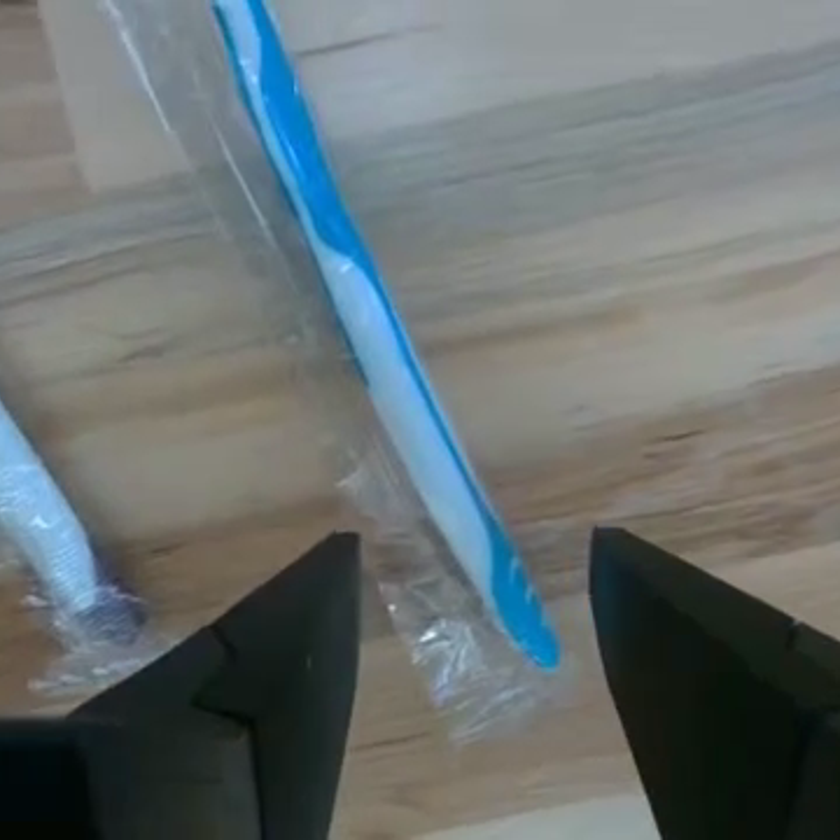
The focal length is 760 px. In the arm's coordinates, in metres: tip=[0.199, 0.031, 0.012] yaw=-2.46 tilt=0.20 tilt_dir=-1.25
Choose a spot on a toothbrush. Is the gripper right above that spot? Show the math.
Toothbrush: pixel (414, 418)
Going straight down, the gripper lands at: (465, 518)
Offset right in the picture ≈ -0.010 m
Offset up in the picture ≈ 0.017 m
Picture right, in the arm's axes = (cos(yaw), sin(yaw)) = (cos(-2.46), sin(-2.46)) = (-0.777, -0.630)
Picture up, in the arm's axes = (-sin(yaw), cos(yaw)) = (0.630, -0.777)
Move = offset right · picture right + offset up · picture up = -0.010 · (-0.777, -0.630) + 0.017 · (0.630, -0.777) = (0.018, -0.007) m
Target = tip + move = (0.199, 0.031) + (0.018, -0.007) = (0.217, 0.024) m
Length of the move = √(0.018² + (-0.007)²) = 0.019 m
Lined up (within 0.02 m)? 0.019 < 0.02, so yes
